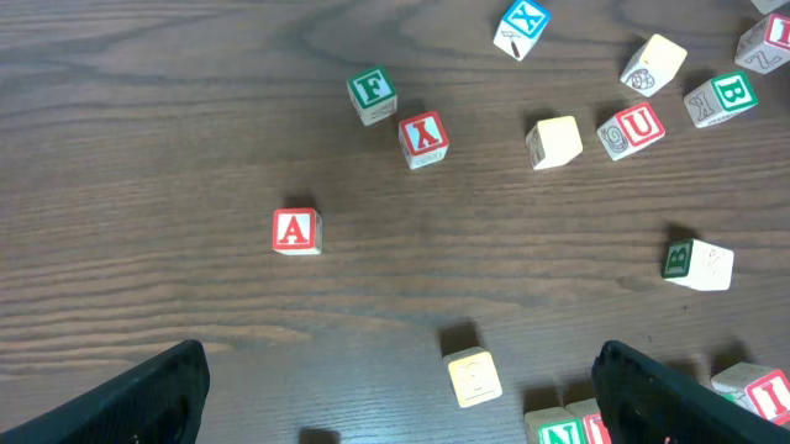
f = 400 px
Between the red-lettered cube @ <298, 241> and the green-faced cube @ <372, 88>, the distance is 5 inches.
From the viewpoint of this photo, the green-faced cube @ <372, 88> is 12 inches away.
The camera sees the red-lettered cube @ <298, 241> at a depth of 11 inches.
